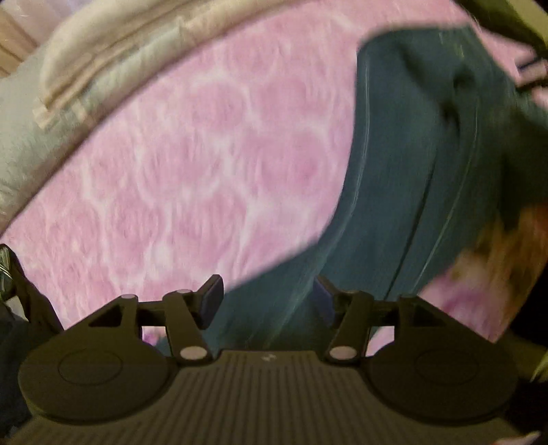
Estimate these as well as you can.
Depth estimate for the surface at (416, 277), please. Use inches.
Roughly 10.4 inches
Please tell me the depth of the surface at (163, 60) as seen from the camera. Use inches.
Roughly 15.5 inches
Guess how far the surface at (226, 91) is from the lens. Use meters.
Roughly 0.373 meters
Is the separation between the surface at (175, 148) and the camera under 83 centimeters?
Yes
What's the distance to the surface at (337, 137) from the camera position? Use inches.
Roughly 12.5 inches
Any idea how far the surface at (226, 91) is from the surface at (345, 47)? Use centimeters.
Roughly 22.3 centimeters
